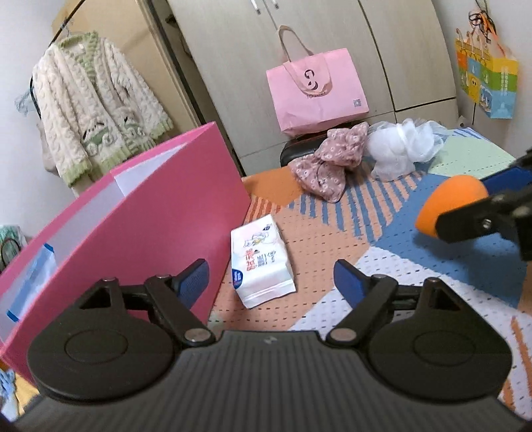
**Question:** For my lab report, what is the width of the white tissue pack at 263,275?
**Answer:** Approximately 4 cm.

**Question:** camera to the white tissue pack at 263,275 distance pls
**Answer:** Approximately 17 cm.

